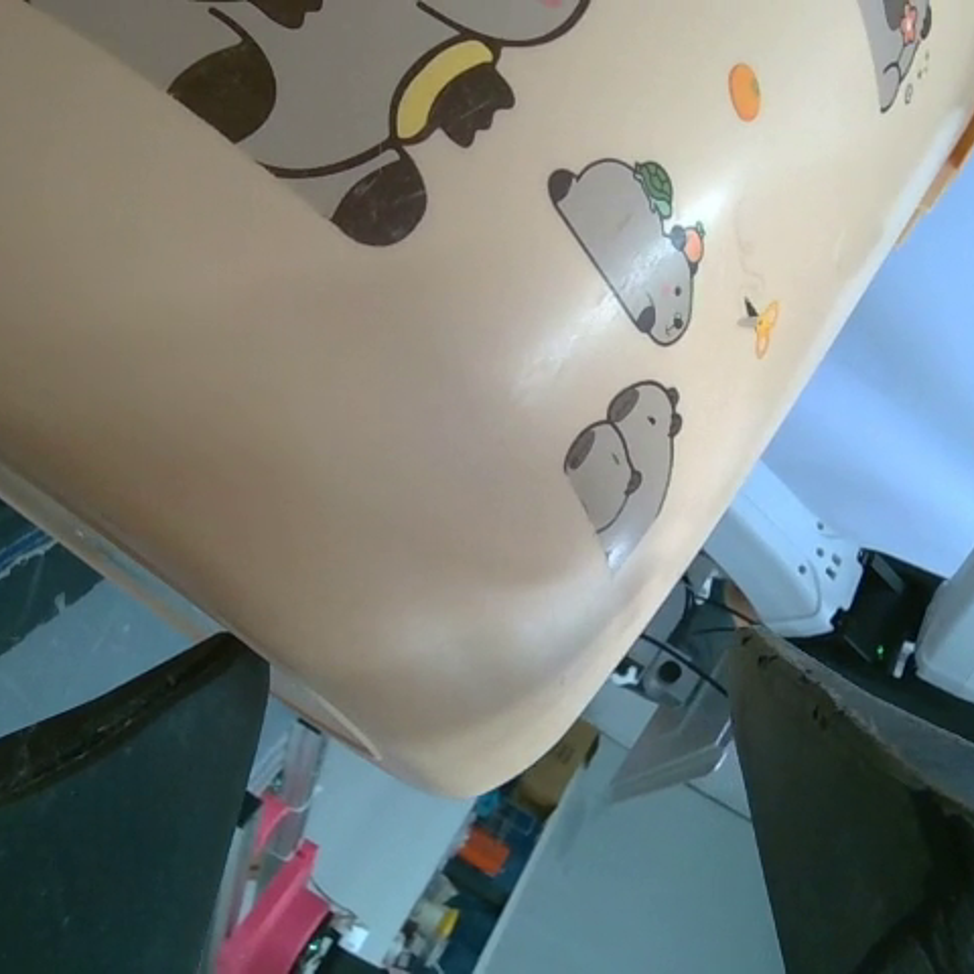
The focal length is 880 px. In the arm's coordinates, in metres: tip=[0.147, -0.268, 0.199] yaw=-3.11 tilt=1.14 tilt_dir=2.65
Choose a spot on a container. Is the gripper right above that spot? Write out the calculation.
Container: at (378, 380)
Spot straight below the gripper: (494, 637)
Offset right in the image ~ 0.022 m, ignoring height (the point only appears left of the landing spot because of the viewpoint)
Offset up in the image ~ 0.032 m
Image right, in the arm's axes = (cos(yaw), sin(yaw)) = (cos(-3.11), sin(-3.11)) = (-1.000, -0.032)
Image up, in the arm's axes = (-sin(yaw), cos(yaw)) = (0.032, -1.000)
Move = offset right * image right + offset up * image up = 0.022 * (-1.000, -0.032) + 0.032 * (0.032, -1.000) = (-0.021, -0.033) m
Target = tip + move = (0.147, -0.268) + (-0.021, -0.033) = (0.126, -0.301) m
Length of the move = sqrt((-0.021)**2 + (-0.033)**2) = 0.039 m
Lined up (within 0.02 m)? 0.039 >= 0.02, so no
